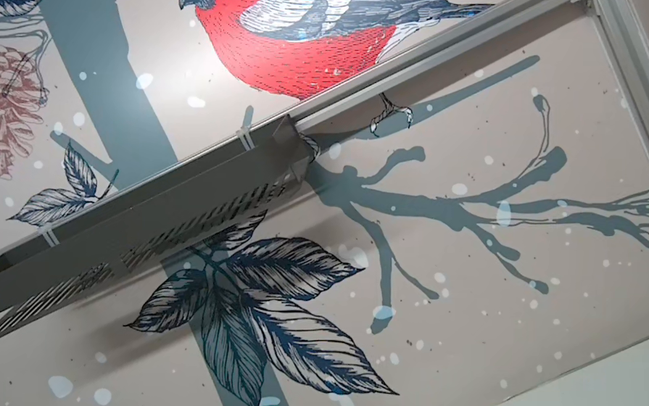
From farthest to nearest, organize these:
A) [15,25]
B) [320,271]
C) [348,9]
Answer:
[15,25] → [320,271] → [348,9]

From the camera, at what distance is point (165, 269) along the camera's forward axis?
719mm

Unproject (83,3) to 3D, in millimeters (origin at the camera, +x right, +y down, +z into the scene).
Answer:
(-320, -258, 705)

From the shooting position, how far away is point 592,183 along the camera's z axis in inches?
22.94

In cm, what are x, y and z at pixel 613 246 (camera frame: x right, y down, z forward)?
(37.5, 5.3, 58.6)

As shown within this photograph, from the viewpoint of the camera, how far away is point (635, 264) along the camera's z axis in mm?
582

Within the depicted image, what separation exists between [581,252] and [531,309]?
0.096m

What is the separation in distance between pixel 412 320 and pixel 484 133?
251 mm

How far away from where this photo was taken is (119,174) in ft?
2.356

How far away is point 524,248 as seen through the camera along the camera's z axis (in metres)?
0.613

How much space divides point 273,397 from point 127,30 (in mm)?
509

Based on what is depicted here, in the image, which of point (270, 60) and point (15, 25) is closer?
point (270, 60)

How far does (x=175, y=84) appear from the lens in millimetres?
690

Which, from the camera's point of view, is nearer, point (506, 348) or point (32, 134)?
point (506, 348)

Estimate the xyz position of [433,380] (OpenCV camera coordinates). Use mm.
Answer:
(151, 220, 655)

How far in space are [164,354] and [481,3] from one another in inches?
24.15

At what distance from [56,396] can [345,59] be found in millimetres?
595

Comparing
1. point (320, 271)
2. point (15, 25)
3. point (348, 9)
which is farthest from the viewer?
point (15, 25)

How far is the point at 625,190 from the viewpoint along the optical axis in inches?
22.61

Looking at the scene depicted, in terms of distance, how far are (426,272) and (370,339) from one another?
0.377 ft

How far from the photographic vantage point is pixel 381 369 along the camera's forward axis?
670mm

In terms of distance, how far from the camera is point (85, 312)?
29.35 inches

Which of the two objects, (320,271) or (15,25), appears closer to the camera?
(320,271)
